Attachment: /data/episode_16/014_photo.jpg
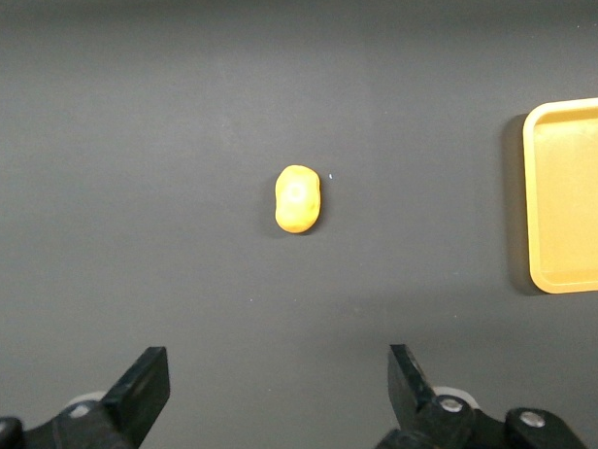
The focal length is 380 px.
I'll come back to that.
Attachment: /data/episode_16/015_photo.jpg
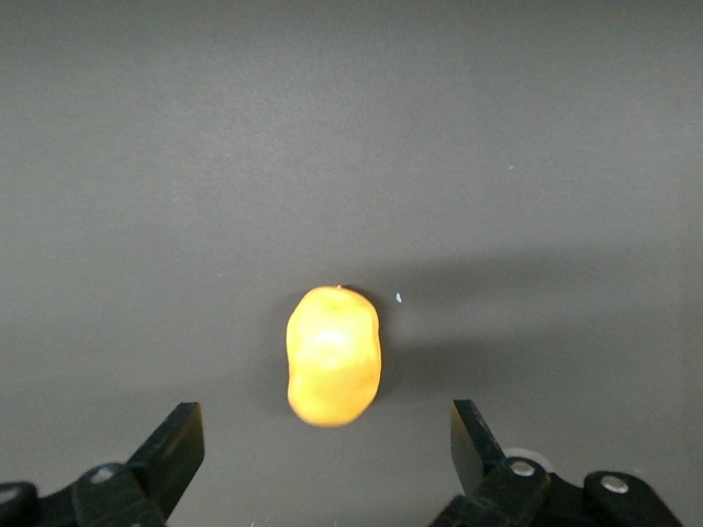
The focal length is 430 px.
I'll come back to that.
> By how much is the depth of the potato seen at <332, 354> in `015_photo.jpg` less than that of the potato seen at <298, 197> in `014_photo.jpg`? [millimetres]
240 millimeters
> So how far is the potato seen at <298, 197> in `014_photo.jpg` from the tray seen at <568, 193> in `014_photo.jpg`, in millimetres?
389 millimeters
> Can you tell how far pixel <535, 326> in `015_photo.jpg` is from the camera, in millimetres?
310 millimeters
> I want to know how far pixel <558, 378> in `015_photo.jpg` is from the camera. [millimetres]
316 millimeters
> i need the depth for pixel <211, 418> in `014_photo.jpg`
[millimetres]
586 millimeters
